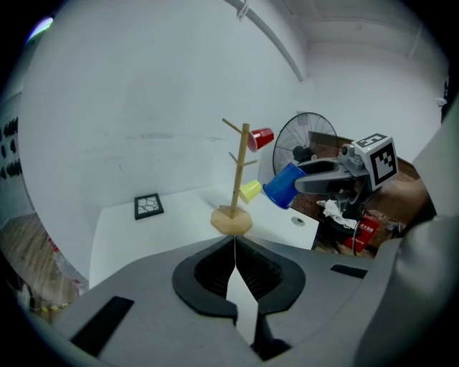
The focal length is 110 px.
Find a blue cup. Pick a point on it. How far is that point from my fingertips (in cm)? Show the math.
Where the fingertips would meet: pixel (239, 232), depth ≈ 11.0 cm
Blue cup: pixel (281, 190), depth ≈ 19.0 cm
Ahead = object depth − fingertip depth = 19.0 − 11.0 = 8.0 cm
Right of the fingertips ≈ 8.3 cm
Down from the fingertips ≈ -4.0 cm
Straight-line distance = √(ahead² + right² + down²) = √(8.0² + 8.3² + (-4.0)²) = 12.2 cm
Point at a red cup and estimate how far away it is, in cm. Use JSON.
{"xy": [259, 137], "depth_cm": 30.1}
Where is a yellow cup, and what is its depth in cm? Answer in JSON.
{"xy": [249, 190], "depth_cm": 37.7}
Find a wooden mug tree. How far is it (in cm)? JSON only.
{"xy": [232, 219], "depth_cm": 40.0}
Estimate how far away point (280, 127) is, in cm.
103.1
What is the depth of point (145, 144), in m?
0.371
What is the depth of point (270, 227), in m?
0.394
